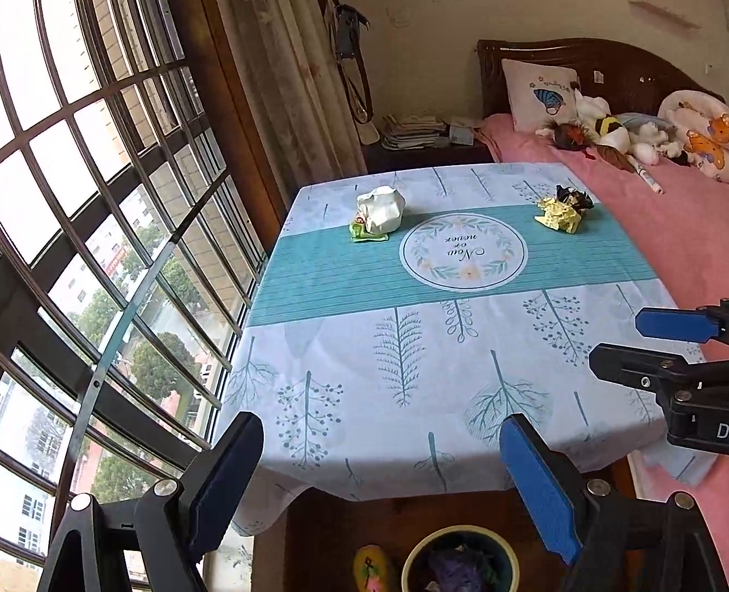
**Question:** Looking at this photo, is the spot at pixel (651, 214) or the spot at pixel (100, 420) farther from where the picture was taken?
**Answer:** spot at pixel (651, 214)

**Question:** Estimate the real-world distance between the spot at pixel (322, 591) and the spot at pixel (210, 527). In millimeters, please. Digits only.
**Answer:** 920

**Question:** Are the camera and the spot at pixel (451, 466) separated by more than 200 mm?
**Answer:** yes

